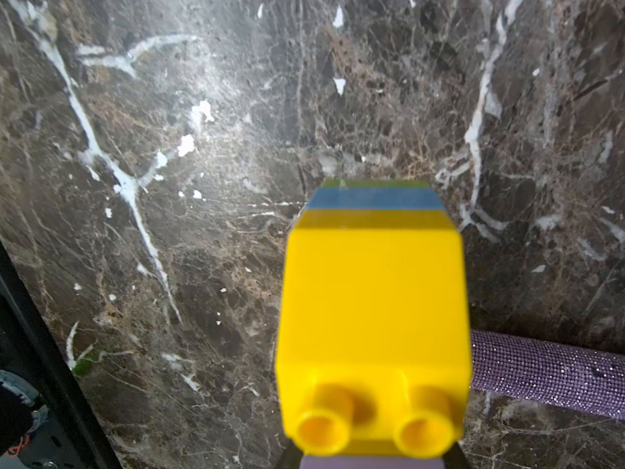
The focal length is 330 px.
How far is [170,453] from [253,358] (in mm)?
165

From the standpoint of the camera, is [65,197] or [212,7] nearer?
[212,7]

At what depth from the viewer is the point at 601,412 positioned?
0.584 feet

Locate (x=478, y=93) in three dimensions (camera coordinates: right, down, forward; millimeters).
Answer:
(90, -70, 168)

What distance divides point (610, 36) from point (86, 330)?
0.400 metres

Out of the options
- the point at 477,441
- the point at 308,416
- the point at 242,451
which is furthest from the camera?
the point at 242,451

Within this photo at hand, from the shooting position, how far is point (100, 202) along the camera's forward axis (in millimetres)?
248

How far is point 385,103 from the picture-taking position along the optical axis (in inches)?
7.14

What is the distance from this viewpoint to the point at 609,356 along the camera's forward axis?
184 millimetres

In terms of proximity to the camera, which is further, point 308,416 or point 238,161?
point 238,161

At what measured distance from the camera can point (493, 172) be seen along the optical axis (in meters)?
0.179

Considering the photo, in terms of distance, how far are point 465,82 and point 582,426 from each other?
0.274 metres

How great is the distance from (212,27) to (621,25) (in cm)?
20.6

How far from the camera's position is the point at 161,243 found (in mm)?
250

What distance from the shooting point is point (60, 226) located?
0.263 metres

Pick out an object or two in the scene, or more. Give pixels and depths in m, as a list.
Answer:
- yellow prong brick (373, 320): 0.051 m
- glittery purple microphone (610, 384): 0.171 m

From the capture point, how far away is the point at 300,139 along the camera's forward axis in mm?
200

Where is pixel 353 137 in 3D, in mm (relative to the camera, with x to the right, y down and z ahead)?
(25, -52, 192)
